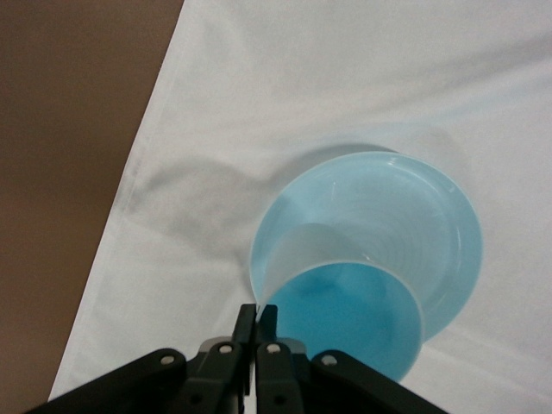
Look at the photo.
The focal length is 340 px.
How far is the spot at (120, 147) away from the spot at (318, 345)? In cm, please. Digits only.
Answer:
20.3
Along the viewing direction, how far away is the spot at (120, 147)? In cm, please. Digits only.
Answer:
25.5
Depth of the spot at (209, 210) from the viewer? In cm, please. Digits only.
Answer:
26.9
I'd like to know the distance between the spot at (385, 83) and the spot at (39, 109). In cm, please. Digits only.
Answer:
25.6
